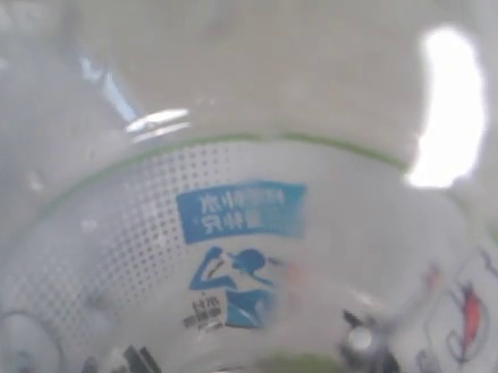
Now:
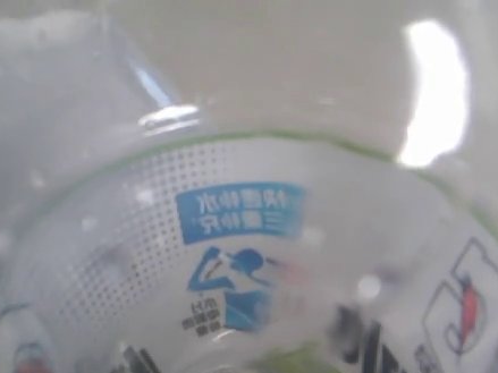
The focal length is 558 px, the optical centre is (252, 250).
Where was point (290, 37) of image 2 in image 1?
[236, 39]
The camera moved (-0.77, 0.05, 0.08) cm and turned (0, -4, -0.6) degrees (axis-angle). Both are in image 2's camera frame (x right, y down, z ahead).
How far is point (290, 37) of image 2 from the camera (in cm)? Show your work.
In image 1: (236, 39)
Lens distortion: small
With the camera's turn undone = (236, 39) rotated by (0, 4, 0.6) degrees = (277, 39)
Shift in x = 277 - 290 = -13 px
Pixels from centre = 277 - 252 = 25 px
Depth = (focal length × move right - pixels from centre × move ahead) / shift = (558 × (-0.77) - 25 × 0.08) / (-13) = (-429.66 - 2) / (-13) = -431.66 / (-13) = 33.2 cm
